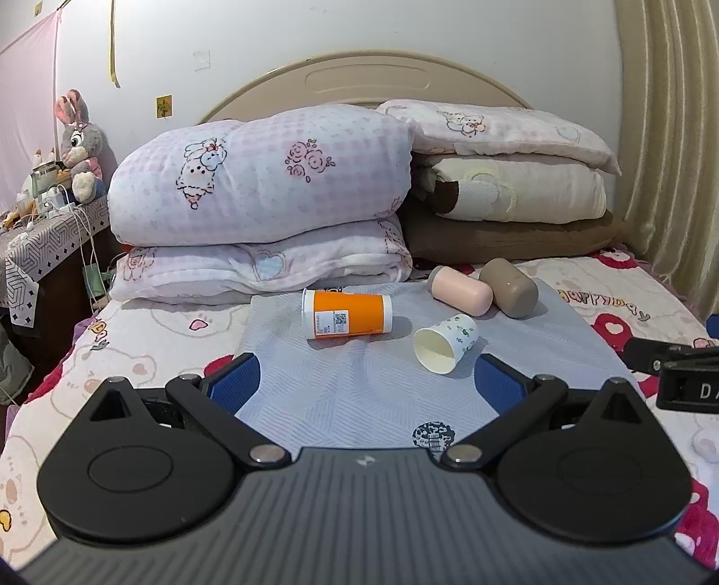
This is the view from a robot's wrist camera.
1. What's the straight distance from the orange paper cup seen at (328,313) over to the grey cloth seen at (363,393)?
It comes to 127 mm.
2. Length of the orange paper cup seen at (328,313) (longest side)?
Roughly 131 mm.
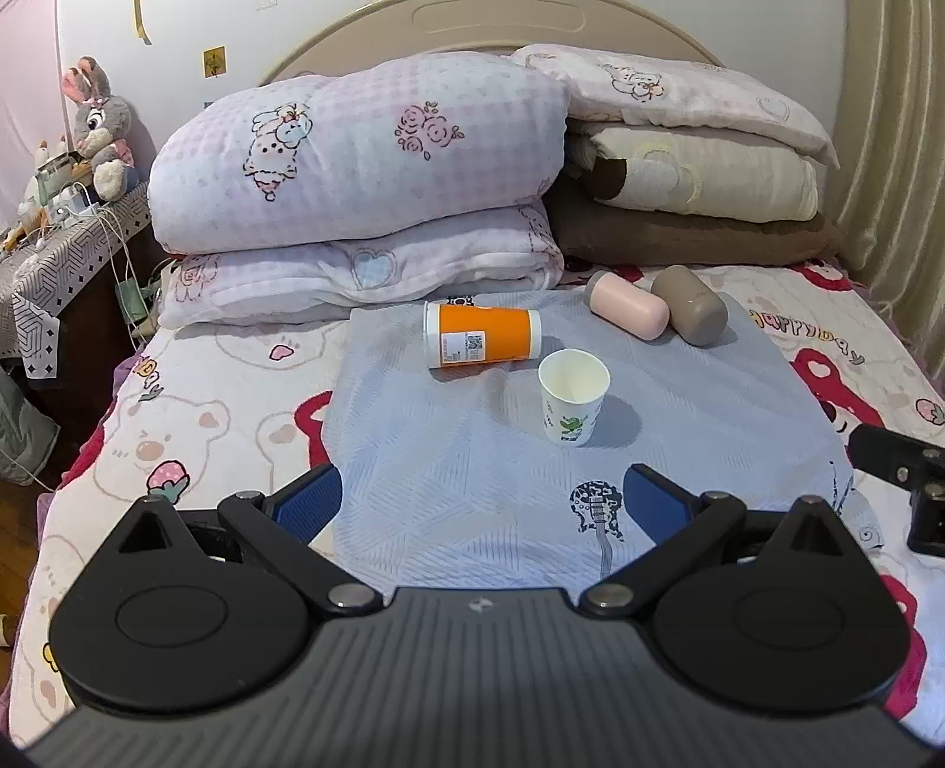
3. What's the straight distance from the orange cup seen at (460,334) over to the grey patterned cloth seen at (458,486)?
It comes to 168 mm.
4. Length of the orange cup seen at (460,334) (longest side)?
Roughly 131 mm.
